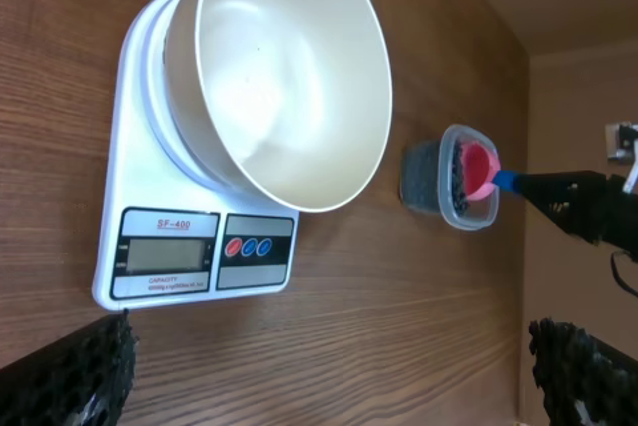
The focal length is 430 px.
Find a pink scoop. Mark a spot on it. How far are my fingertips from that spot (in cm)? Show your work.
Where the fingertips would meet: pixel (339, 340), depth ≈ 9.5 cm
Pink scoop: pixel (480, 161), depth ≈ 52.4 cm
Ahead = object depth - fingertip depth = 52.4 - 9.5 = 42.9 cm
Right of the fingertips ≈ 16.7 cm
Down from the fingertips ≈ -6.5 cm
Distance = sqrt(ahead^2 + right^2 + down^2) = sqrt(42.9^2 + 16.7^2 + (-6.5)^2) = 46.5 cm
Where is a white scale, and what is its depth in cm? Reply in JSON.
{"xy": [197, 237], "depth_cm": 28.9}
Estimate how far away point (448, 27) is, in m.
0.644
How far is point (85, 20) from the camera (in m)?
0.255
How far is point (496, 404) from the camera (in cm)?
78.5
